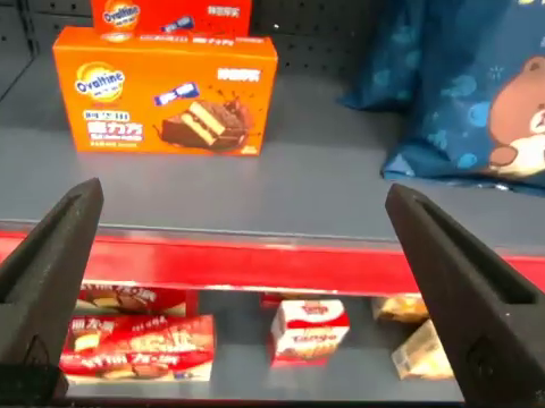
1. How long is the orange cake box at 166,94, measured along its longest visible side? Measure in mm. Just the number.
181
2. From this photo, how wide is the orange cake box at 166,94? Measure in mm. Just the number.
104
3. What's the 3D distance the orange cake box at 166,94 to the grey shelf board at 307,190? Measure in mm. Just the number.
154
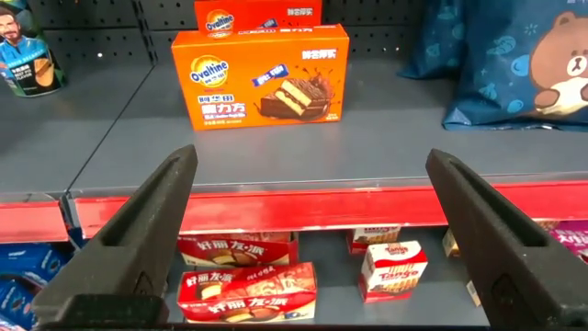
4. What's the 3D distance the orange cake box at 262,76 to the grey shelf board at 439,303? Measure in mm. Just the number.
589
